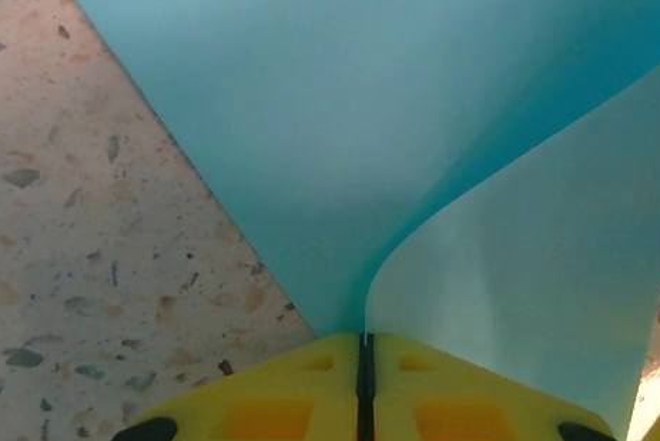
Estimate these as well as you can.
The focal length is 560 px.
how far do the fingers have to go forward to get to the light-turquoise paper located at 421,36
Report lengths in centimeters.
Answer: 2.3
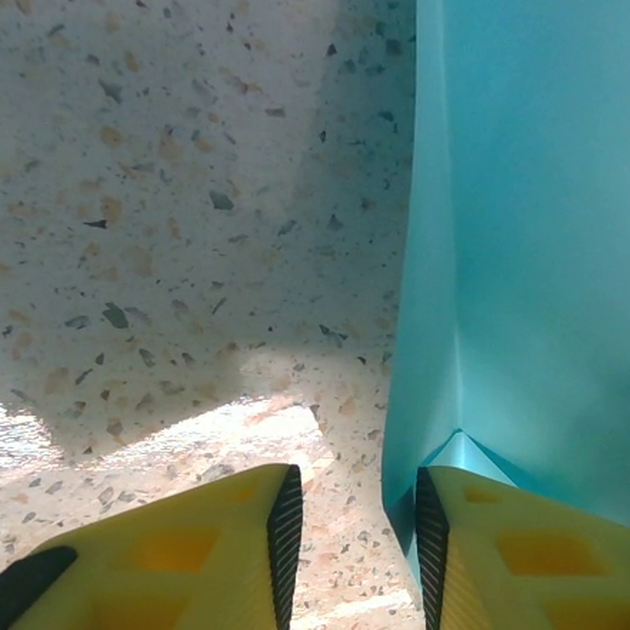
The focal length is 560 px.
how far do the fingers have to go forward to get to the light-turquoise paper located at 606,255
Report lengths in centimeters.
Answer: 2.9
